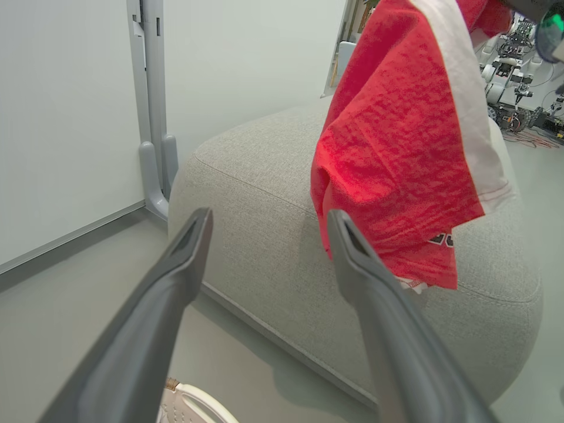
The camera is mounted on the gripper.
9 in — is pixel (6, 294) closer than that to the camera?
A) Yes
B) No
B) No
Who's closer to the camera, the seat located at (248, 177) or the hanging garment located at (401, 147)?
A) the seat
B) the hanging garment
B) the hanging garment
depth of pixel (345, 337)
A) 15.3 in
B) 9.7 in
A) 15.3 in
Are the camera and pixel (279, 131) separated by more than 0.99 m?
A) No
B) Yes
A) No
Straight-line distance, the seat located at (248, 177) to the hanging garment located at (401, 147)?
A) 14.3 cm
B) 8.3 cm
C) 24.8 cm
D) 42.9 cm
C) 24.8 cm
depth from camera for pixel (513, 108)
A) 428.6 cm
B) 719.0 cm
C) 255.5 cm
C) 255.5 cm
